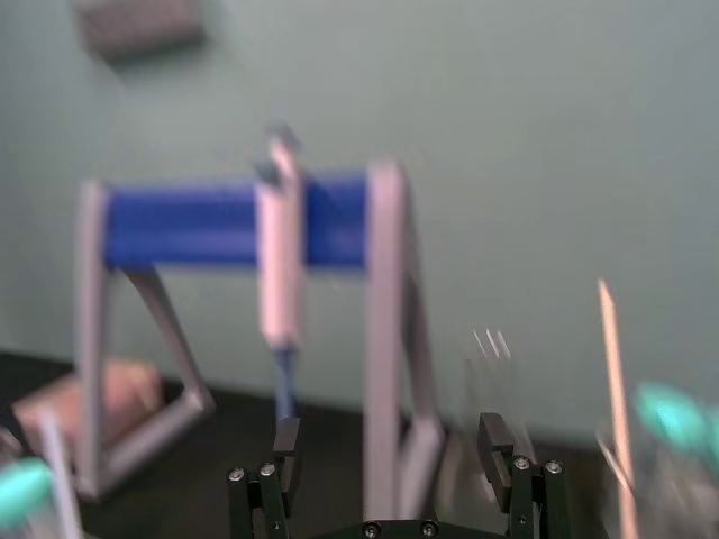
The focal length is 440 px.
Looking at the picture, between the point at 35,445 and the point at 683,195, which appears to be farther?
the point at 683,195

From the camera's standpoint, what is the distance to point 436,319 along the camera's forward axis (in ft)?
2.354

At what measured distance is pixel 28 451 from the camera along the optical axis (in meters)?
0.476

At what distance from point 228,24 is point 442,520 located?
0.758m

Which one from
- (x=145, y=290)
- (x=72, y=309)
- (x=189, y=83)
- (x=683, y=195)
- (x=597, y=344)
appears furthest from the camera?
(x=72, y=309)

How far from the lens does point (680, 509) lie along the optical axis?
24.2cm

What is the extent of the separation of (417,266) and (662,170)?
39.7 cm

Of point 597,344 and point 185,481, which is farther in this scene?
point 597,344

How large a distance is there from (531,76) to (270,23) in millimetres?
405

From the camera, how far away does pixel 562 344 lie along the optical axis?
0.649m

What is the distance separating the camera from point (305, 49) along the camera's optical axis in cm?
67.5

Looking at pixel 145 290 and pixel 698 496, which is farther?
pixel 145 290

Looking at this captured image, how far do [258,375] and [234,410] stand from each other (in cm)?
40.7

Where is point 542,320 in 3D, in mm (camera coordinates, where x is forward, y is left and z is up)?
(651, -263, -65)

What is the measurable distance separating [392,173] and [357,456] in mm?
279

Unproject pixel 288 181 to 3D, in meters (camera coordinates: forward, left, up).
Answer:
(0.298, 0.051, 0.064)

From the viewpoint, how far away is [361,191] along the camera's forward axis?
305mm

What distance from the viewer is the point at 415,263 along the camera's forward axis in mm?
339

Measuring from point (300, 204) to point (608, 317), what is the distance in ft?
0.757

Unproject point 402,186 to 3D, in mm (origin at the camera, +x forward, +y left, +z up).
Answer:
(295, -26, 60)

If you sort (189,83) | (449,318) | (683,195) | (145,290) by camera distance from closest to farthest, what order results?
(145,290), (683,195), (449,318), (189,83)

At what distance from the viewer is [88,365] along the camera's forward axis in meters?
0.390

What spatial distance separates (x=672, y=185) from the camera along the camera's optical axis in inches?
21.29
